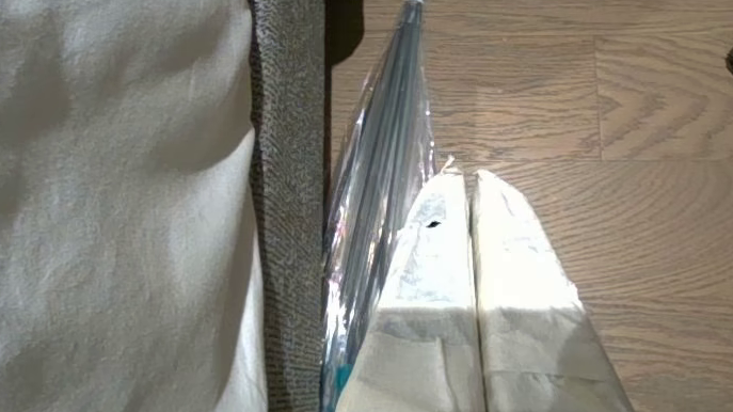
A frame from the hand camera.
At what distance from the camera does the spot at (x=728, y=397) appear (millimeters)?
563 millimeters

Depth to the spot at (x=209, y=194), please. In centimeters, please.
26.9 centimeters

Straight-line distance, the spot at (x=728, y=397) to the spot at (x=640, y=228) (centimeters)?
16.0 centimeters

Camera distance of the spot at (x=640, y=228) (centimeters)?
59.6 centimeters

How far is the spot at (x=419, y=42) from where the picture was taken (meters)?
0.620 meters

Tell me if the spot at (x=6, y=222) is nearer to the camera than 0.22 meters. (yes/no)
yes

